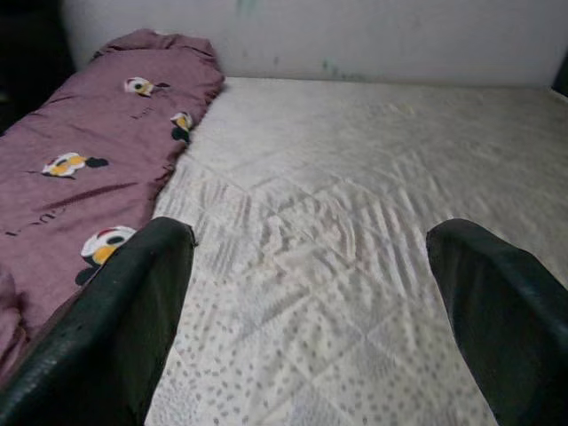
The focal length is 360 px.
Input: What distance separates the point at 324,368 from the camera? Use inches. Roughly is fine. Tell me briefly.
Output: 18 inches, roughly.
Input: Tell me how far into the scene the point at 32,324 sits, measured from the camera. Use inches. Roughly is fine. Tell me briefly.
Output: 18 inches.
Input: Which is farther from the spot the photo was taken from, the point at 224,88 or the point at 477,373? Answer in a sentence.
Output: The point at 224,88 is further away.
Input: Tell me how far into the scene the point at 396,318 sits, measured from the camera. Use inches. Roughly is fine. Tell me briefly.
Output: 20 inches from the camera.
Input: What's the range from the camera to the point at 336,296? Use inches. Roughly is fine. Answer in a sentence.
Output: I'd estimate 21 inches.
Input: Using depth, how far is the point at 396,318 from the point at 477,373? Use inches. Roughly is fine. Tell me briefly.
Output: Around 18 inches, point to point.
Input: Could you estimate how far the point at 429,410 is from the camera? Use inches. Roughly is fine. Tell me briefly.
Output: 16 inches, roughly.
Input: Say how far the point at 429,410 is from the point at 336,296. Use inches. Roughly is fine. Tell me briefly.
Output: Roughly 7 inches in a straight line.
